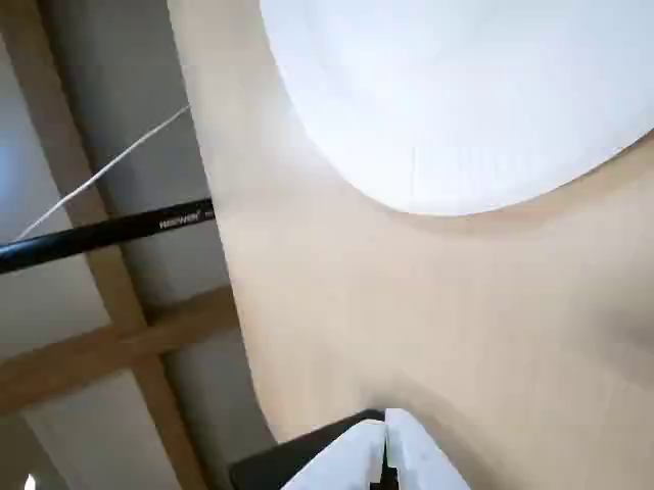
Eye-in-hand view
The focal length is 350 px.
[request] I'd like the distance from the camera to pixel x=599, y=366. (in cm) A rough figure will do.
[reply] 10 cm
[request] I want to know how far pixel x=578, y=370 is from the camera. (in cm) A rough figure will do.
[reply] 11 cm
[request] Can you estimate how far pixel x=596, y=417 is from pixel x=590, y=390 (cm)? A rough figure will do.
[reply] 1 cm
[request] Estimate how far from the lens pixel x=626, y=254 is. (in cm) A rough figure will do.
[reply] 9 cm
